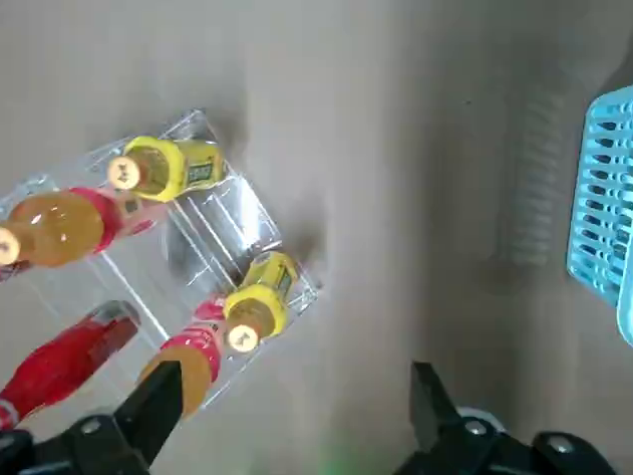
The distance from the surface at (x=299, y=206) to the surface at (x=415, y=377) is 45.0 cm.
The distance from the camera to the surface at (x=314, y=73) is 52.6 cm.
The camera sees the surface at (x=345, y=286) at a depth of 58.9 cm.
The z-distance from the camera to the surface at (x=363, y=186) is 55.5 cm.
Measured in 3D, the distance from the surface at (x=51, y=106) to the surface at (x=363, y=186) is 45.7 cm.
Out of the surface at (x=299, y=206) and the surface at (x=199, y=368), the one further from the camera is the surface at (x=299, y=206).
